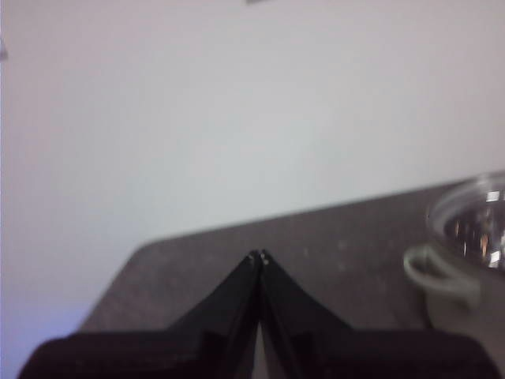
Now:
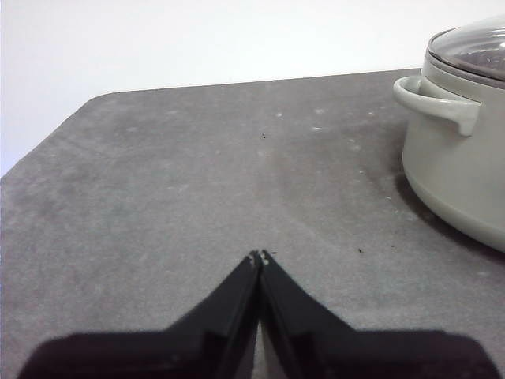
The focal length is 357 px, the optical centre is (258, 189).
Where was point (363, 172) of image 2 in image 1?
[393, 318]
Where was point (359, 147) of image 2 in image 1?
[386, 287]
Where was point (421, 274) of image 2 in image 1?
out of view
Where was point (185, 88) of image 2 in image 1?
[218, 229]
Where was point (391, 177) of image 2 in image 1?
[421, 322]
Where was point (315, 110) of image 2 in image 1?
[338, 245]
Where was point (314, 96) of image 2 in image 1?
[335, 229]
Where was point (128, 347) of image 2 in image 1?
on the gripper
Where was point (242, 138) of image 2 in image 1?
hidden
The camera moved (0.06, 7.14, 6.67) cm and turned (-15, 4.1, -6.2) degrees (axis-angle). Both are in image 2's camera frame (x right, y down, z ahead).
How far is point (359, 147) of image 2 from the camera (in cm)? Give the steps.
In image 1: (386, 287)
Lens distortion: small
With the camera's turn undone = (386, 287) rotated by (15, -4.1, 6.2) degrees = (348, 201)
Disparity in y = 201 - 147 = 54 px
Pixels from centre = 201 - 189 = 12 px
Depth = (focal length × move down - pixels from centre × move ahead) / disparity = (357 × 7.14 - 12 × 6.67) / 54 = (2548.98 - 80.04) / 54 = 2468.94 / 54 = 45.7 cm
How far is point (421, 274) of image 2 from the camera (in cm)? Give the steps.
In image 1: out of view, so can't triangulate
Estimated depth ≈ 27.7 cm
